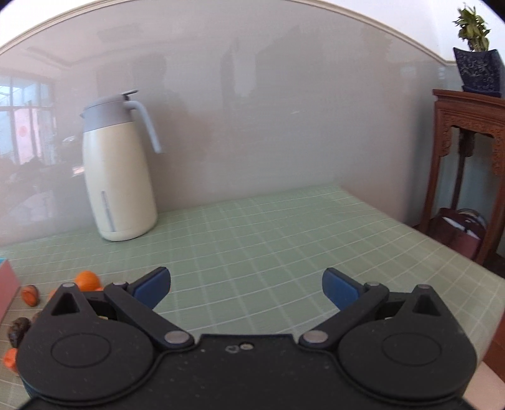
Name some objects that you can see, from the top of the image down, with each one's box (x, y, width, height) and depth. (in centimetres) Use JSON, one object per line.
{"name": "cream thermos jug", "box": [81, 90, 80, 151], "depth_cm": 36.1}
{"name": "orange fruit", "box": [74, 271, 27, 20], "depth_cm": 24.2}

